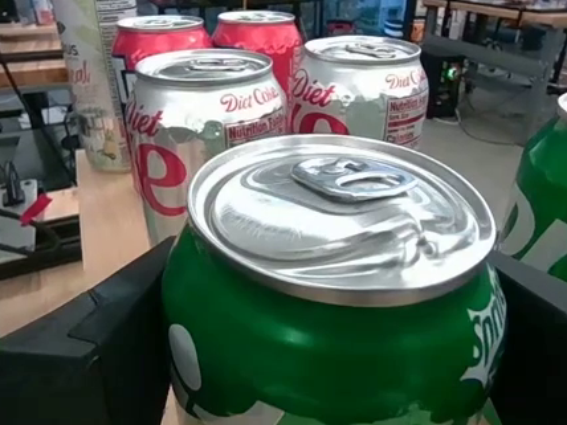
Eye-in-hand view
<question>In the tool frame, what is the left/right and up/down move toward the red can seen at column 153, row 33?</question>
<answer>left 0.094 m, up 0.050 m</answer>
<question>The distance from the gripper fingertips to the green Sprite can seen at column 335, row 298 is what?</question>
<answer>0.051 m</answer>
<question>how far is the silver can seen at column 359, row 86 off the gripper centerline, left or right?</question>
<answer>right 0.019 m</answer>
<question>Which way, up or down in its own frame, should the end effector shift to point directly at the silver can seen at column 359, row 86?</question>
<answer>up</answer>
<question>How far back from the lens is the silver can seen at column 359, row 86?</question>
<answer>0.184 m</answer>
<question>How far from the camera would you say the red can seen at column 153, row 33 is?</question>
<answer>0.258 m</answer>
